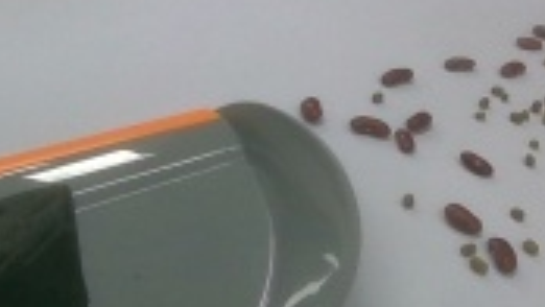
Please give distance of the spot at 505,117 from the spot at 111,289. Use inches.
Around 7.5 in.
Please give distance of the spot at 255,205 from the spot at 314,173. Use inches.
Around 1.0 in.
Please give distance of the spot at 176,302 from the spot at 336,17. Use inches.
Around 9.0 in.
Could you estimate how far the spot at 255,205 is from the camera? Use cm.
Around 23.7 cm.
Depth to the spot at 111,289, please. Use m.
Around 0.200 m.
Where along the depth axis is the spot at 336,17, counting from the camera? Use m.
Around 0.383 m.
